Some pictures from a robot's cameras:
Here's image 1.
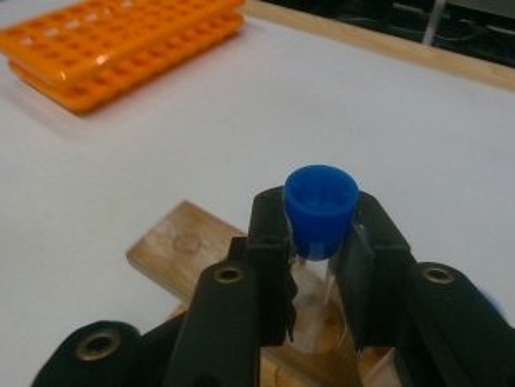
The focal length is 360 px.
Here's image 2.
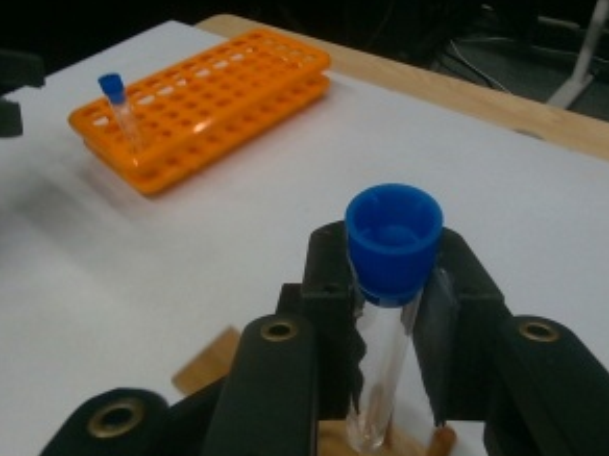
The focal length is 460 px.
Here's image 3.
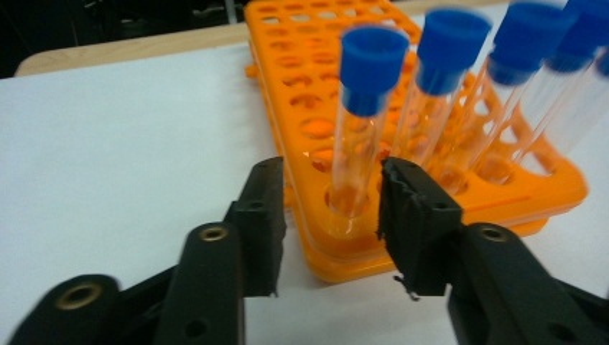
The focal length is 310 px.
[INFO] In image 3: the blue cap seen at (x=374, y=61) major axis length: 0.021m
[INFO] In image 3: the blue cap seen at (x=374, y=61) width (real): 0.014m
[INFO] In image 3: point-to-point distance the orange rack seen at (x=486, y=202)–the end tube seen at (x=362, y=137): 0.070m
